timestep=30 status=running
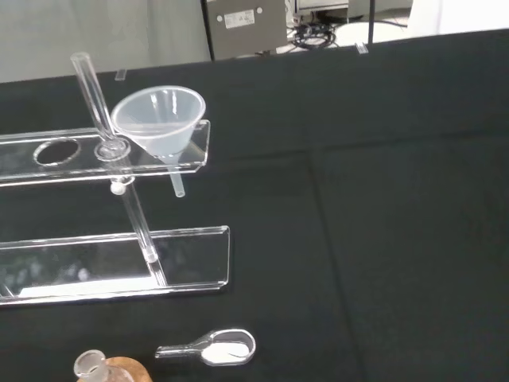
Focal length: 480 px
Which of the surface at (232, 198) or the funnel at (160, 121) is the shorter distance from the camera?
the funnel at (160, 121)
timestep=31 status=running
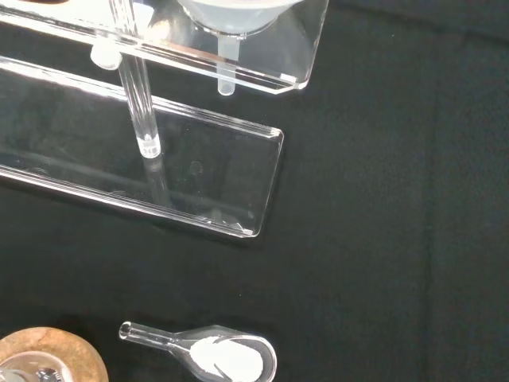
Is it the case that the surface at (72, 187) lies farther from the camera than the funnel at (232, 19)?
yes
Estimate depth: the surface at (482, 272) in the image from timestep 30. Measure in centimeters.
56.7 cm
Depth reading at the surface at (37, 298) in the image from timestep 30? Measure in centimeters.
58.9 cm
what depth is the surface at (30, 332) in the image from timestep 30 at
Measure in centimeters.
55.6 cm
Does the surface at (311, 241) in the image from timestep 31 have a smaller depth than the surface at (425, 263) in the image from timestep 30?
yes
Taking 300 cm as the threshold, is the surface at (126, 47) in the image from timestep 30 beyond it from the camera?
no
